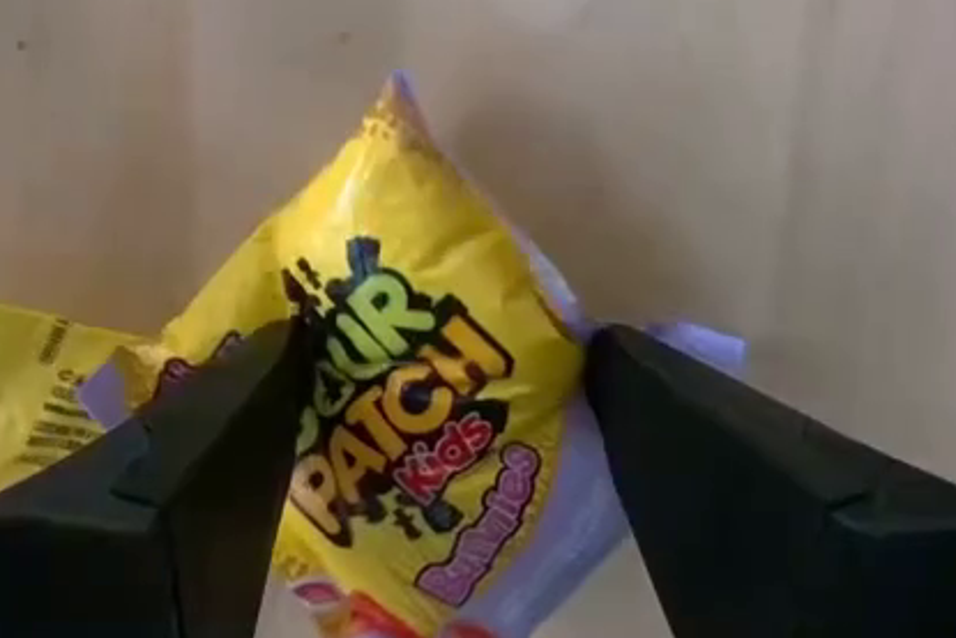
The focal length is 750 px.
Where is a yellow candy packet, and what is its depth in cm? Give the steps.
Location: (452, 523)
Edges: (244, 242), (582, 577)
Size in the image = √((582 - 244)² + (577 - 242)²) = 476 px
Real size ≈ 6.8 cm
Distance = focal length × real size / size in the image = 750 × 6.8 / 476 = 10.7 cm
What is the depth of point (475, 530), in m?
0.10
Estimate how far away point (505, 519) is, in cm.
10.1
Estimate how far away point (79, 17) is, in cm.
10.5
